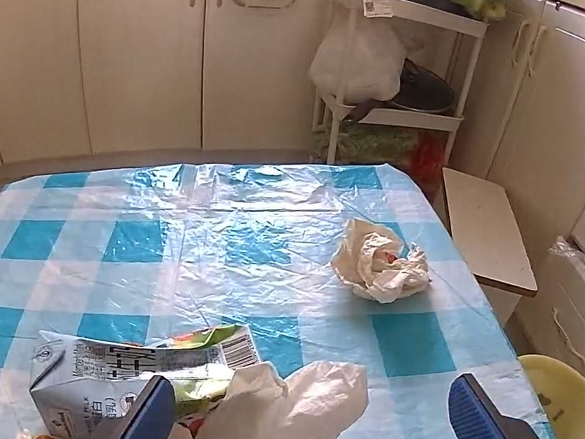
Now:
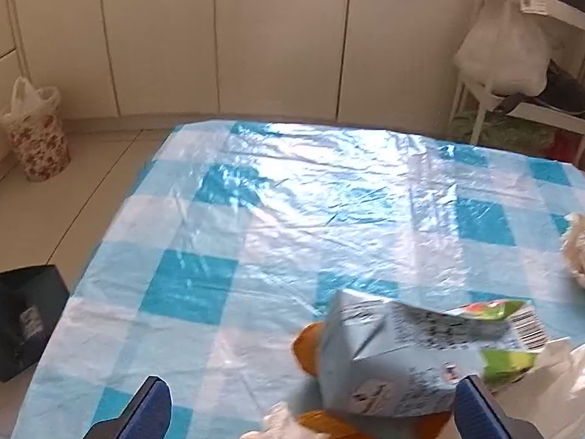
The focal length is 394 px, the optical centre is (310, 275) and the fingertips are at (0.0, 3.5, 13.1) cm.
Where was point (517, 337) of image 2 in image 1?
[224, 363]
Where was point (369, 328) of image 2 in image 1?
[46, 364]
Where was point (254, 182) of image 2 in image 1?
[50, 234]
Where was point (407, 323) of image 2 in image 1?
[88, 358]
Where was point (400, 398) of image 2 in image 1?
[84, 424]
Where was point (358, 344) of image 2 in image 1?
[35, 378]
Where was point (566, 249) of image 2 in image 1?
[337, 259]
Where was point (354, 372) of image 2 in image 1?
[38, 402]
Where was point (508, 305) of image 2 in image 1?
[218, 332]
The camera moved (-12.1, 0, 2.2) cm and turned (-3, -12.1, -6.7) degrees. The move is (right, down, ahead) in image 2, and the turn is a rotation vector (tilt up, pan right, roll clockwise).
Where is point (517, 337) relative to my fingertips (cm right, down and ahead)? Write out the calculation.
Same point in image 1: (224, 363)
Lens distortion: too large to triangulate
Depth ≈ 19.4 cm
Right of the camera ≈ 11.5 cm
Down from the camera ≈ 3.5 cm
From the fingertips = (right, down, depth) − fingertips = (11.5, 3.5, 19.4) − (0.0, 3.5, 13.1) = (11.5, 0.0, 6.3) cm
Between the fingers? no
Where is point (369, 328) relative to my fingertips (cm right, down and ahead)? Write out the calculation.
Same point in image 1: (46, 364)
Lens distortion: too large to triangulate
Depth ≈ 16.0 cm
Right of the camera = (x − centre x) × depth ÷ focal length = (369 − 310) × 16.0 ÷ 394 = 2.4 cm
Down from the camera = (y − centre y) × depth ÷ focal length = (328 − 275) × 16.0 ÷ 394 = 2.2 cm
From the fingertips = (right, down, depth) − fingertips = (2.4, 2.2, 16.0) − (0.0, 3.5, 13.1) = (2.4, -1.3, 2.9) cm
Between the fingers? no
